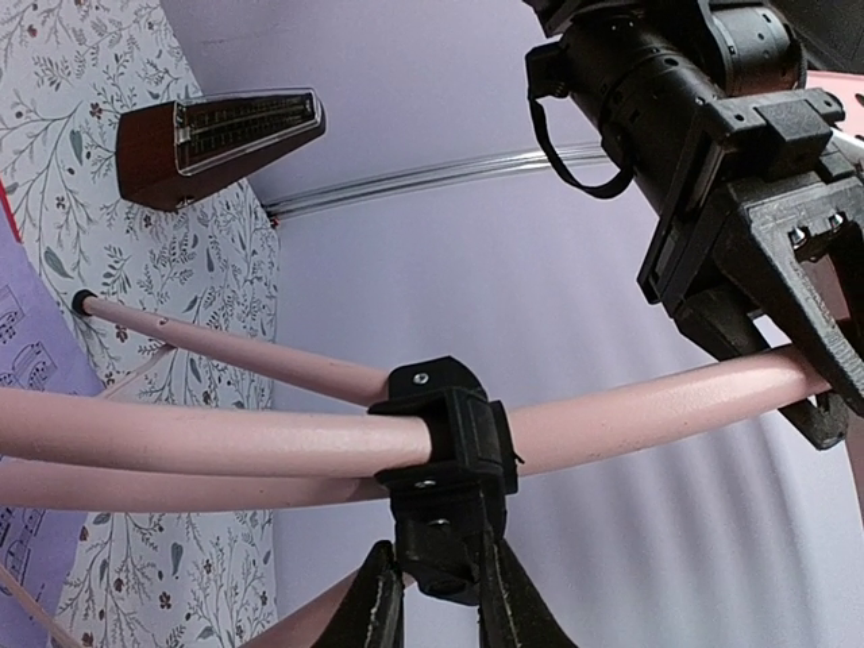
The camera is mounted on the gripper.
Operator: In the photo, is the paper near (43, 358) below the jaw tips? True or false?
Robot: False.
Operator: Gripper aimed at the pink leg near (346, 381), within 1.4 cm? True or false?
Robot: False.
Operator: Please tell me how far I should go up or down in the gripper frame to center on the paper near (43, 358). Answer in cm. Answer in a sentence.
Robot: The gripper should go 3.8 cm down.
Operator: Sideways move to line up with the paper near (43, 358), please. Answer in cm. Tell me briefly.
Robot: About 27.2 cm left, I think.
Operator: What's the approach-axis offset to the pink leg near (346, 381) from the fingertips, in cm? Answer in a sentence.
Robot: I'd say 6.3 cm.
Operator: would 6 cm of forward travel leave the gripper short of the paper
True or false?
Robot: True.
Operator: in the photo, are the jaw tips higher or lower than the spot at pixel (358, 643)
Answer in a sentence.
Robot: The jaw tips are higher in the photo.
